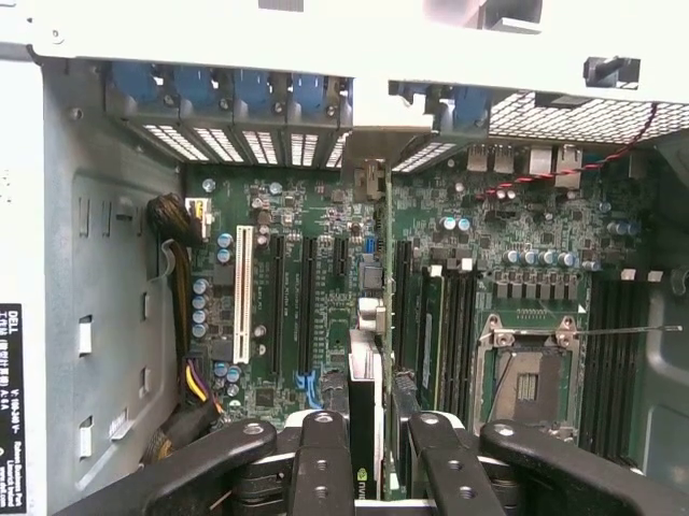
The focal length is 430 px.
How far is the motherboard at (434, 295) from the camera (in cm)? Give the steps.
Real size ≈ 27.4 cm
Opposite edges: (194, 286), (590, 302)
Size in pixels = √((590 - 194)² + (302 - 286)²) = 396 px
Depth = focal length · real size / size in pixels = 430 · 27.4 / 396 = 29.8 cm
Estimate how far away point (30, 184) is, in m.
0.123
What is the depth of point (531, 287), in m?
0.289
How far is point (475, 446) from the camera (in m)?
0.103
